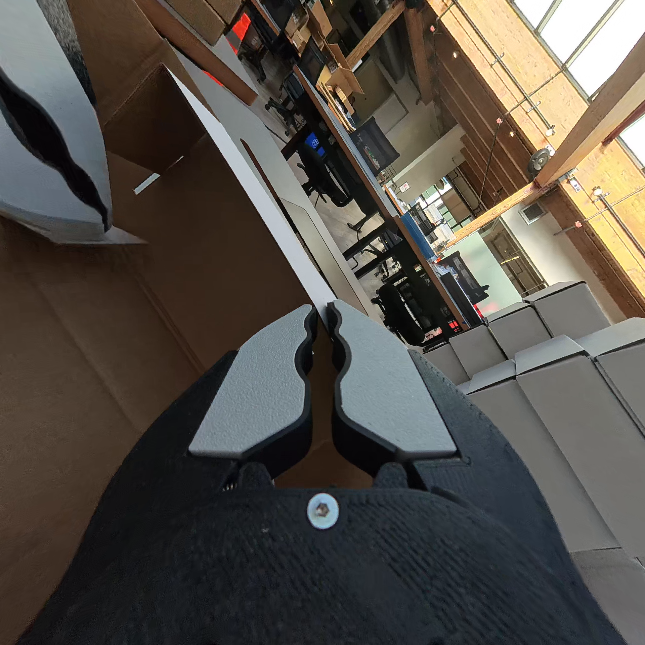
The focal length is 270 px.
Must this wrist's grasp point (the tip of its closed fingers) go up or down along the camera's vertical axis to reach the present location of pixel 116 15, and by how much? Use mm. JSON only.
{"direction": "up", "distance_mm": 159}

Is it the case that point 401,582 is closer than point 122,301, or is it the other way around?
point 401,582

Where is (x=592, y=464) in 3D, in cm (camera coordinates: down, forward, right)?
(11.4, 21.8, 21.7)

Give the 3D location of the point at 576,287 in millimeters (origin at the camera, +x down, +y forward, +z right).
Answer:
(-41, 320, 300)

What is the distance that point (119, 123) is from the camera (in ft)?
0.460

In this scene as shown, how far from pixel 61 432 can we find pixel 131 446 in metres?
0.028

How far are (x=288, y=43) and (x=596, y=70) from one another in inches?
203.00

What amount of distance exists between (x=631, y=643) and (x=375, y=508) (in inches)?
13.59

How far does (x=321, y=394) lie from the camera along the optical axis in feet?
0.489

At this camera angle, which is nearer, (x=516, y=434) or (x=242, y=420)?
(x=242, y=420)

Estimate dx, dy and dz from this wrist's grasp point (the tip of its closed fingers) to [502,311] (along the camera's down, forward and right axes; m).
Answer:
(-0.009, 0.272, 0.276)

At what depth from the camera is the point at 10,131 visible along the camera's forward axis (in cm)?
9.0

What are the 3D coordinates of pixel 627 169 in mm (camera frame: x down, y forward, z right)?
(-2625, 4631, 5217)

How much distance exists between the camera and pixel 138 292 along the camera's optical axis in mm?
176

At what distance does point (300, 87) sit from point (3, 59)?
500.2 centimetres

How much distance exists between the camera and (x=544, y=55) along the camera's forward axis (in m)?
4.887

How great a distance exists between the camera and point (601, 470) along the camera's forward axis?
215 mm

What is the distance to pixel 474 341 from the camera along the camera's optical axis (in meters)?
0.386

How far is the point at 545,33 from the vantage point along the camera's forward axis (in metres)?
4.880

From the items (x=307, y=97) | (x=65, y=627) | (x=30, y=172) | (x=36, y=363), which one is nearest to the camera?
(x=65, y=627)

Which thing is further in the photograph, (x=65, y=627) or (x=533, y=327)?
(x=533, y=327)

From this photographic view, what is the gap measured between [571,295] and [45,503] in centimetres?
46.8

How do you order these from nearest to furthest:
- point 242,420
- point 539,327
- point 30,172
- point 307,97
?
point 242,420, point 30,172, point 539,327, point 307,97

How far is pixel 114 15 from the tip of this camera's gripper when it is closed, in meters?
0.195

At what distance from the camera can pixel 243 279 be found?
0.531 ft

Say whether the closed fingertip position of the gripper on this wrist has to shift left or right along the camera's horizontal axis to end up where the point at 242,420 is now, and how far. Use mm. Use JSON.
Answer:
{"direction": "left", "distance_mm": 21}

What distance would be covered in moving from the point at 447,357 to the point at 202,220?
1.243 feet
